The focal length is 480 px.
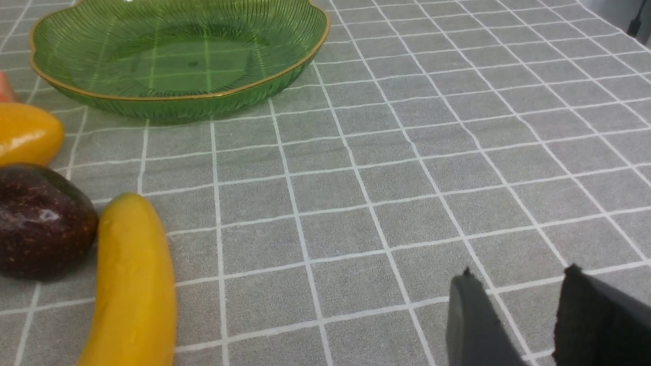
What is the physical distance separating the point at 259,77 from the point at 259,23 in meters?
0.10

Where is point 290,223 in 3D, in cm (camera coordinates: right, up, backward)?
(-2.2, -2.5, -30.1)

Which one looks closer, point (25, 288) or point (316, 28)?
point (25, 288)

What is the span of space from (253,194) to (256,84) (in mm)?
99

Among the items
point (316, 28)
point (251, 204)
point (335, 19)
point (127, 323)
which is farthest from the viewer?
point (335, 19)

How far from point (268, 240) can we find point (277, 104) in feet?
0.50

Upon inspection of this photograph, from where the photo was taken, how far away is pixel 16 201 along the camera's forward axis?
0.777 ft

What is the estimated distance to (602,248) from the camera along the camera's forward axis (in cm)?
28.7

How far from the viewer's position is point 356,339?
24.1cm

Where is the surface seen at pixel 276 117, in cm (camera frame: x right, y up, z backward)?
(-4.0, 5.2, -39.0)

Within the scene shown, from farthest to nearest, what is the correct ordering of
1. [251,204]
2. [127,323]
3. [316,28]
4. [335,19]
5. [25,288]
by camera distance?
1. [335,19]
2. [316,28]
3. [251,204]
4. [25,288]
5. [127,323]

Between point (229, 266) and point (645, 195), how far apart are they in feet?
0.91

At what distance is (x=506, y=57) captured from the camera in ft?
1.54

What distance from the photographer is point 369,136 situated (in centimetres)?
37.2

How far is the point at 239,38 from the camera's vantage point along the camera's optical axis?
1.602 feet

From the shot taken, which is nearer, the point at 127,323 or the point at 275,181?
the point at 127,323

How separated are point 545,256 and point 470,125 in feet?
0.44

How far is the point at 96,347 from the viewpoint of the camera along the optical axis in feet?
0.63

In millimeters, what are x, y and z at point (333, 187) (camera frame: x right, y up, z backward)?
(6, -3, -327)

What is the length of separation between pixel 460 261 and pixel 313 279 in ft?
0.28

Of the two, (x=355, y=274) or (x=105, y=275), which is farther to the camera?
(x=355, y=274)

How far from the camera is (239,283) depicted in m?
0.27

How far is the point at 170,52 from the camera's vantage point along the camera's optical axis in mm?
463
